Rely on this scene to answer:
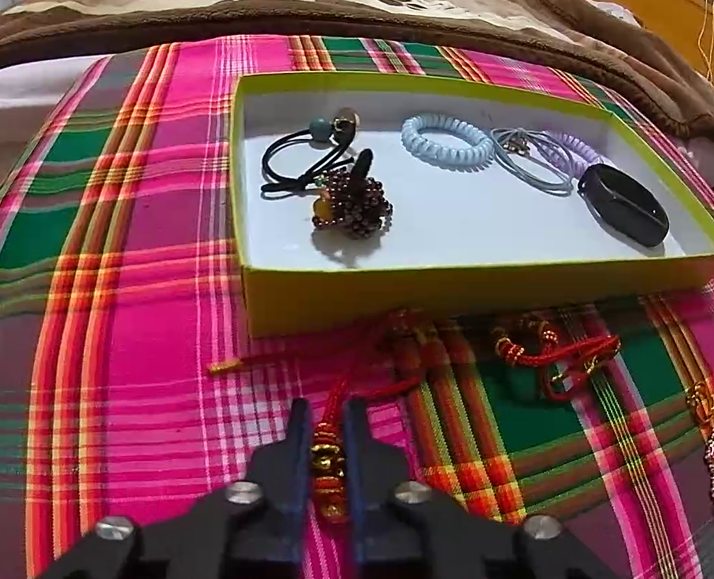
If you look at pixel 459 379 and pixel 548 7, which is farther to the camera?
pixel 548 7

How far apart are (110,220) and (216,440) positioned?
115mm

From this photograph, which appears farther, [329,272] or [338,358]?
[338,358]

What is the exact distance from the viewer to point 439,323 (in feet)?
0.506

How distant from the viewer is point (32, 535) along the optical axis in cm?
8.1

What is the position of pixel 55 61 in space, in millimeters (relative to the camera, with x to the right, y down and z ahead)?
(-360, -286, 358)

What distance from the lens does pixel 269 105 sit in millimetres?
216

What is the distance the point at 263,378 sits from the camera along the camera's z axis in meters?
0.131

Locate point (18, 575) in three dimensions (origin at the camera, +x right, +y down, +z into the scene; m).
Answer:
(-0.099, 0.085, 0.071)

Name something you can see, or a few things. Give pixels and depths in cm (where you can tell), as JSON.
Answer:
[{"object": "dark bead bracelet", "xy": [351, 205]}, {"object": "black band", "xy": [624, 205]}, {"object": "purple coil", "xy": [573, 144], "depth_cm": 26.6}, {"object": "red cord ornament", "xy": [327, 464]}, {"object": "pale blue coil", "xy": [446, 142], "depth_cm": 23.9}, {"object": "plaid cloth", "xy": [114, 351], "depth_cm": 12.6}]

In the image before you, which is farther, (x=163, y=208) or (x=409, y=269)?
(x=163, y=208)

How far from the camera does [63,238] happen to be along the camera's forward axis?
0.154 meters

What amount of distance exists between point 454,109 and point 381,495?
0.234 meters

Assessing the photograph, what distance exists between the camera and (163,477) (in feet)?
0.345

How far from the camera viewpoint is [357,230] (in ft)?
0.563

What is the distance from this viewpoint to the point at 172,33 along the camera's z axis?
40.1 centimetres

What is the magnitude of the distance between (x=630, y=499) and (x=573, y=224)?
0.477 feet

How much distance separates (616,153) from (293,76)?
0.807ft
